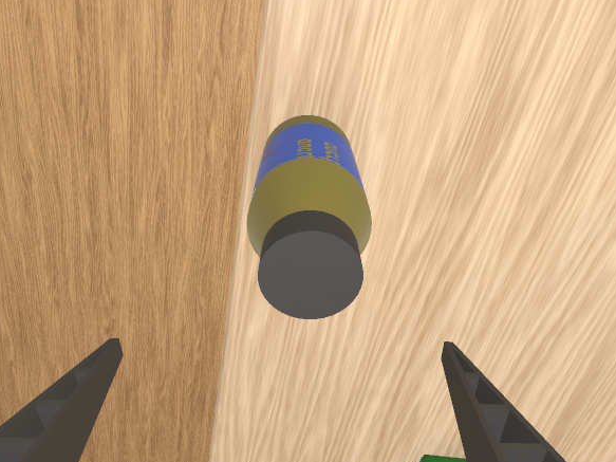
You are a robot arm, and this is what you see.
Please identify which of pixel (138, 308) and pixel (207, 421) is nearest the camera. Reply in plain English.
In this photo, of pixel (138, 308) and pixel (207, 421), the one closer to the camera is pixel (138, 308).

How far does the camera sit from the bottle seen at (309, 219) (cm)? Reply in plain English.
The estimated depth of the bottle seen at (309, 219) from the camera is 13 cm.

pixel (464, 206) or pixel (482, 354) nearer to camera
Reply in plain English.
Of pixel (482, 354) and pixel (464, 206), the one nearer the lens is pixel (464, 206).

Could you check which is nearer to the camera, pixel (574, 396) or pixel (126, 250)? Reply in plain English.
Between pixel (574, 396) and pixel (126, 250), the one that comes first in depth is pixel (574, 396).

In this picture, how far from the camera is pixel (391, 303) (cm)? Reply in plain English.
The distance between the lens and pixel (391, 303) is 26 cm.

